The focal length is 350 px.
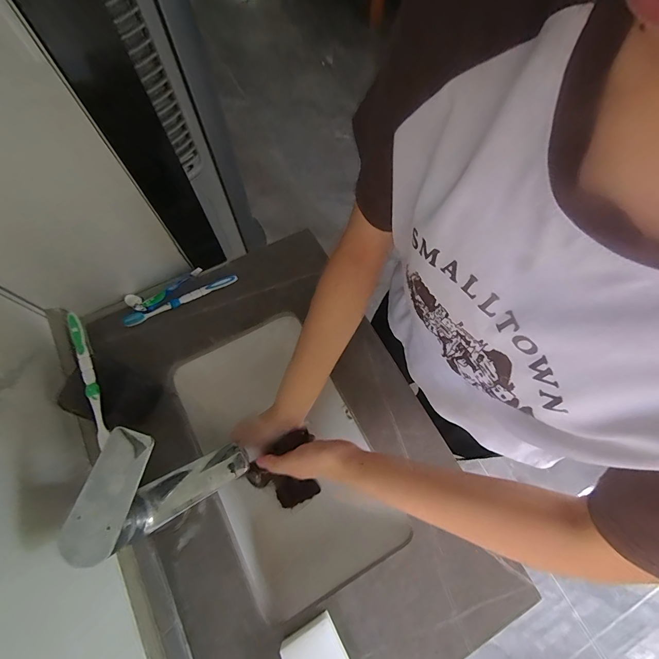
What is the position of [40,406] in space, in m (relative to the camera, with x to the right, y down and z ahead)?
(-0.312, 0.083, 0.375)

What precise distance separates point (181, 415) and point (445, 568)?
0.40 metres

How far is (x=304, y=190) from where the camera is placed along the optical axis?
1.62 metres

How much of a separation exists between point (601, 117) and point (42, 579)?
1.924ft

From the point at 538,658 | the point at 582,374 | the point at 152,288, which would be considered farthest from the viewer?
the point at 538,658

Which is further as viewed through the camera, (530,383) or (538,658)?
(538,658)

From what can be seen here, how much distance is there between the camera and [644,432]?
0.19 meters

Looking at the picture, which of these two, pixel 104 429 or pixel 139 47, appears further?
pixel 139 47

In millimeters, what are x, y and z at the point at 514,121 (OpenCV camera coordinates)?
(96, -108, 180)

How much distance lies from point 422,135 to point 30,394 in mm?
451

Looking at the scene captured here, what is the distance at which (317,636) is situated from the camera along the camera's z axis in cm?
38.5

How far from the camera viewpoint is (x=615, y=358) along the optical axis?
0.19 meters

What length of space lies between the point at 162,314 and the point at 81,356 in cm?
14.4

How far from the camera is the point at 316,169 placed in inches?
64.58

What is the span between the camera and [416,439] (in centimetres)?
46.9

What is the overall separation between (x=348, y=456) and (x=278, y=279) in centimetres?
30.8

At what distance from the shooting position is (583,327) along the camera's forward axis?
200 millimetres

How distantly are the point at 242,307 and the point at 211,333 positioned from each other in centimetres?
6.1

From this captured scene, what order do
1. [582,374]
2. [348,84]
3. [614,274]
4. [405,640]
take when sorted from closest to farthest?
[614,274] → [582,374] → [405,640] → [348,84]

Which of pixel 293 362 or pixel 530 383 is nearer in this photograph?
pixel 530 383

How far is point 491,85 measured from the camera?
185 millimetres

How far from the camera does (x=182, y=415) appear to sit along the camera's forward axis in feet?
1.63

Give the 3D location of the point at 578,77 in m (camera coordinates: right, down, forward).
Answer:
(0.111, -0.113, 0.155)
